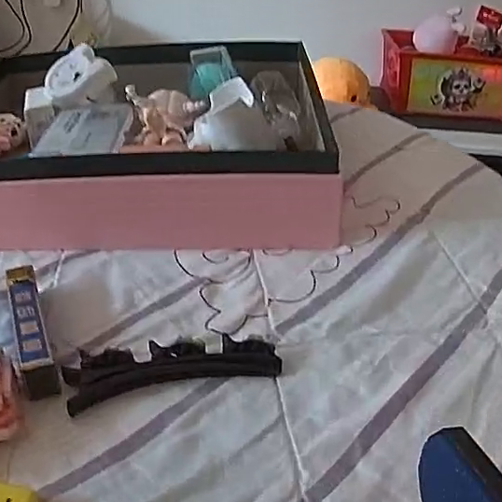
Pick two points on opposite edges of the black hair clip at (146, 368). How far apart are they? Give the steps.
True span: about 9.2 cm
Endpoints: (62, 385), (273, 344)
Span in the image = sqrt((273 - 62)^2 + (385 - 344)^2) = 215 px
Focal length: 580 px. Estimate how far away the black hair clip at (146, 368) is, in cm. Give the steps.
Depth = focal length * true span / span in the image = 580 * 9.2 / 215 = 24.8 cm
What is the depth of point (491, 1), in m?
1.222
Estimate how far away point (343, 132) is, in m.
0.431
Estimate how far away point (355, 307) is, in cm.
26.8
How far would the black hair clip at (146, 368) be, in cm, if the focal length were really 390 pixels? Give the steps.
Depth = focal length * true span / span in the image = 390 * 9.2 / 215 = 16.7 cm
